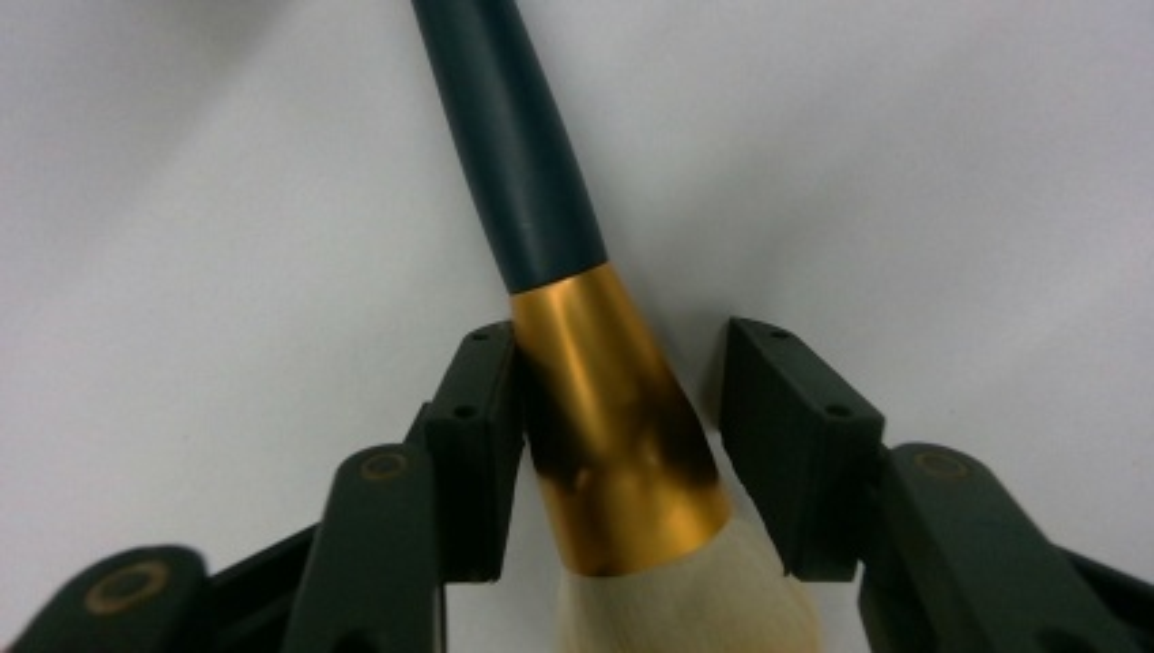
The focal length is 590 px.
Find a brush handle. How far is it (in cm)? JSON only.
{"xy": [523, 172], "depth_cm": 7.6}
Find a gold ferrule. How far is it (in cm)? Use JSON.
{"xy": [621, 458], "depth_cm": 7.9}
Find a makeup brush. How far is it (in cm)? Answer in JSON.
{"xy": [676, 583], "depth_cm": 8.0}
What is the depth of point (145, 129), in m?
0.097
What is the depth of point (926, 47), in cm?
9.3
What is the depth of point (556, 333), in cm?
7.8
